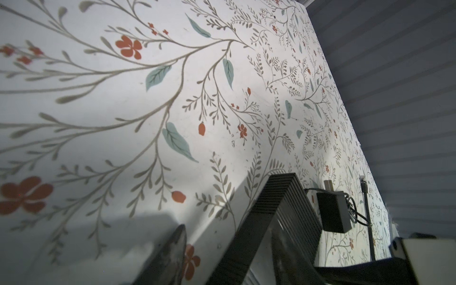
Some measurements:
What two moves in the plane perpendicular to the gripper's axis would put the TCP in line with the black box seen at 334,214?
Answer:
14.5cm right, 8.9cm down.
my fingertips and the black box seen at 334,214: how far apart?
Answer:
19.2cm.
